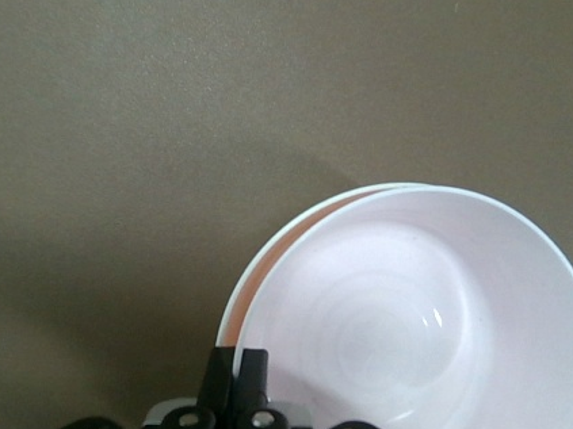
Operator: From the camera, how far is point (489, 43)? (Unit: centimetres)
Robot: About 20.5 centimetres from the camera.
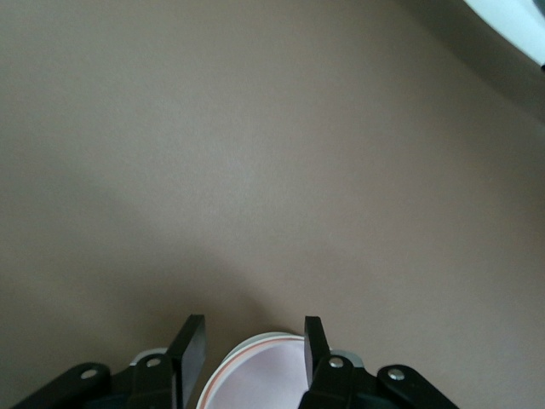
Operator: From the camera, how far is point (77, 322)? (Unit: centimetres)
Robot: About 24.5 centimetres from the camera.
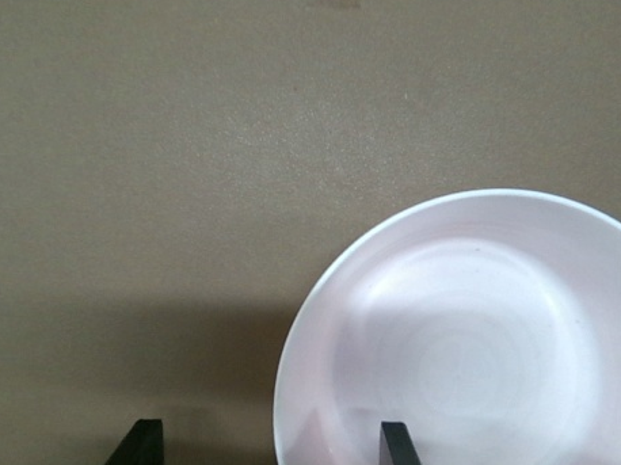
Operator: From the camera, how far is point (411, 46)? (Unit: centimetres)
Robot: About 17.7 centimetres from the camera.
